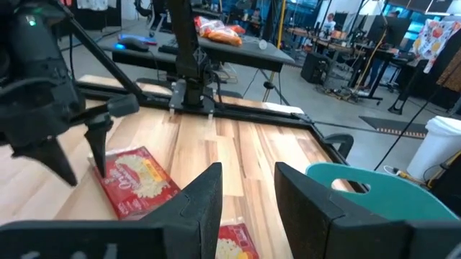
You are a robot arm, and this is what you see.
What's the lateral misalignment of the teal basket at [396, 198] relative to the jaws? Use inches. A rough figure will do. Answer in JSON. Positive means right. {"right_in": 9}
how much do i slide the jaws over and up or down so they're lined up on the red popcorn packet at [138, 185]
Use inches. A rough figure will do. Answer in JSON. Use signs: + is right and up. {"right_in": -6, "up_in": -6}
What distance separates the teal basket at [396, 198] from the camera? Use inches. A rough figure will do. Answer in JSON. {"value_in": 13}
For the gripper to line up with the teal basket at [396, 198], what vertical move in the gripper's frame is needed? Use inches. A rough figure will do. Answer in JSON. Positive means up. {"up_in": -6}
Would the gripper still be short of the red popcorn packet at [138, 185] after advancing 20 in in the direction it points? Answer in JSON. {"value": false}
